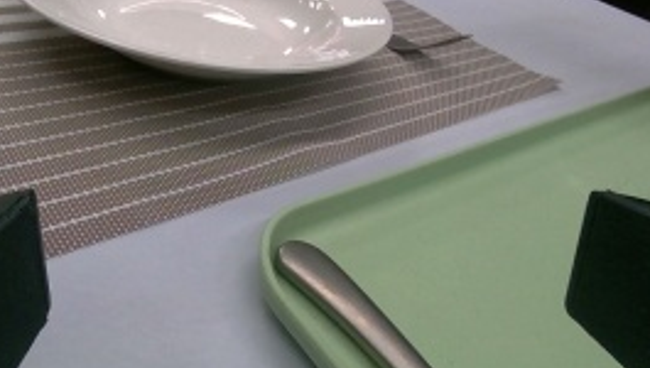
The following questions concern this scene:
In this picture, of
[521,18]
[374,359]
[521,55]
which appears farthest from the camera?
[521,18]

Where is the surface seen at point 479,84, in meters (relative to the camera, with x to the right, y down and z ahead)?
(0.098, -0.064, 0.363)

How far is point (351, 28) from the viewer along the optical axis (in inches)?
11.91

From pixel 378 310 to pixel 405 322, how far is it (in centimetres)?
1.4

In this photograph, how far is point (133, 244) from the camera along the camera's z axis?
0.575 feet

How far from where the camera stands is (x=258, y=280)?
17.8 centimetres

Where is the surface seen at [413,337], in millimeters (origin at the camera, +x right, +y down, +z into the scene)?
(28, 50, 176)

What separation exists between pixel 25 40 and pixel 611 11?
1.875 ft

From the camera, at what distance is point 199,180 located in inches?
8.32

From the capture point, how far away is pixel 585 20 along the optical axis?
550mm

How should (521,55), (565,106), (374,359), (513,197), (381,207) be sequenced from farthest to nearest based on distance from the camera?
(521,55), (565,106), (513,197), (381,207), (374,359)

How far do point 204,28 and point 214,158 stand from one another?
12.0 cm

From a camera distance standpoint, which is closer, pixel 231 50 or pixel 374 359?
pixel 374 359

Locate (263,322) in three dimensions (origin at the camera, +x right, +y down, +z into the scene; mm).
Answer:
(-20, 44, 166)

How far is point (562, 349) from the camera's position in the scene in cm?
19.0

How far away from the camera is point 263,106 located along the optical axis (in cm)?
27.0

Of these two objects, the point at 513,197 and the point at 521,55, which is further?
the point at 521,55

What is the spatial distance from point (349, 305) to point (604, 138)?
234 millimetres

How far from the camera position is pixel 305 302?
6.67 inches

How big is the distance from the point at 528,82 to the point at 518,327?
24.0 cm

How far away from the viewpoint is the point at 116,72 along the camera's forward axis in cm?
26.0

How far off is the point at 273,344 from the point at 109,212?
7.7 cm

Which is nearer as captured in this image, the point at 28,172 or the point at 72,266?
the point at 72,266
